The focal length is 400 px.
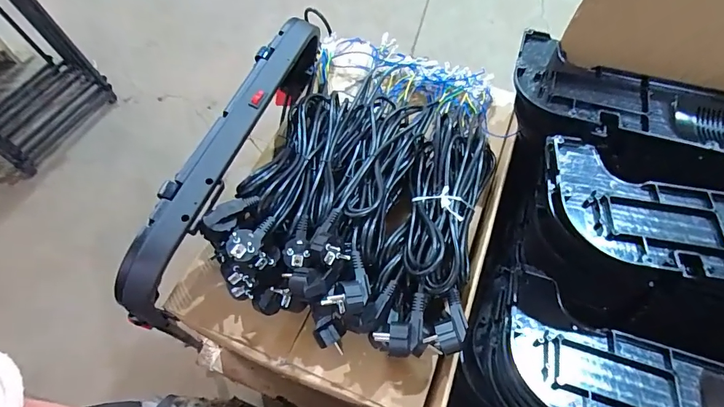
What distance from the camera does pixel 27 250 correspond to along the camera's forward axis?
5.217ft

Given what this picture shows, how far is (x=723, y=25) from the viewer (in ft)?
1.72

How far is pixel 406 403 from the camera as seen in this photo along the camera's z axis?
1.527 ft

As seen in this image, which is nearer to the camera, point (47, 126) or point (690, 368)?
point (690, 368)

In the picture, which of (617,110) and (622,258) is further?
(617,110)

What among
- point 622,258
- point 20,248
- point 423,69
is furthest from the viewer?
point 20,248

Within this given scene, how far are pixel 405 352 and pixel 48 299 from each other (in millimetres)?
1653

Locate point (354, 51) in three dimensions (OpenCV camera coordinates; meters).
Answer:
(-0.014, -0.268, 0.709)

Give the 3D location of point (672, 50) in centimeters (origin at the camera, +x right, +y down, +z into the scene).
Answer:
(43.4, -21.5, 56.3)

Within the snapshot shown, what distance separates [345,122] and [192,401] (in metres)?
0.45

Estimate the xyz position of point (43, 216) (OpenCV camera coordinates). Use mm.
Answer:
(-1307, 54, 1650)

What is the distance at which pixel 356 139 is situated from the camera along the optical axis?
584mm

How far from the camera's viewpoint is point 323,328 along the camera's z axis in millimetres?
469

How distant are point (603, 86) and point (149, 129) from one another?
1.83 m

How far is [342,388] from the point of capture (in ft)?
1.55

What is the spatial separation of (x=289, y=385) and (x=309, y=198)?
1.203 feet

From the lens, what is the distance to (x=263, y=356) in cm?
48.9

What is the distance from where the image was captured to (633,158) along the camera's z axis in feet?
1.70

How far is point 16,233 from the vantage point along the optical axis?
1613mm

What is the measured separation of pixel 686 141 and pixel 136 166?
1894 millimetres

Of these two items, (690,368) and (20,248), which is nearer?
(690,368)

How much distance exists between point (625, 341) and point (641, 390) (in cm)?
5.4

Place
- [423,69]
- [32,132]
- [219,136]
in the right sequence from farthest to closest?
1. [32,132]
2. [423,69]
3. [219,136]
